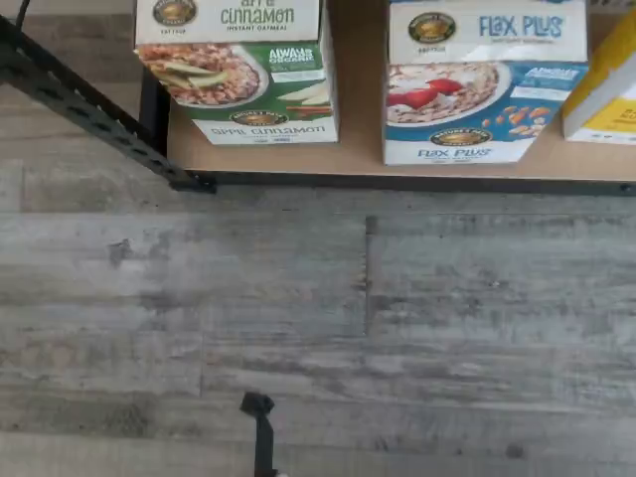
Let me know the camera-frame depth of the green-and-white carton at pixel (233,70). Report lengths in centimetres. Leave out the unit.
41.9
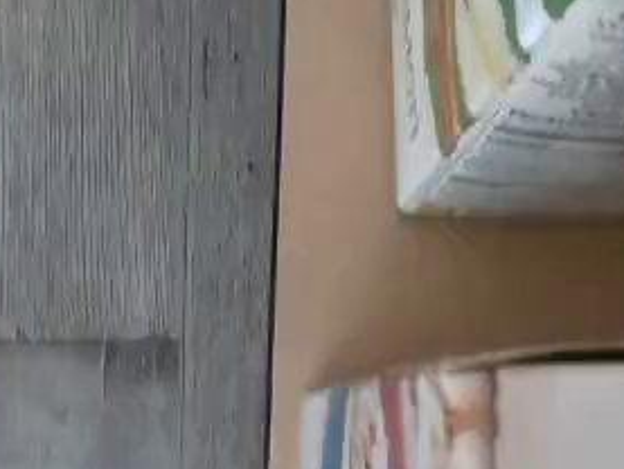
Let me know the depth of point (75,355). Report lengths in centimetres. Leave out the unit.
41.3
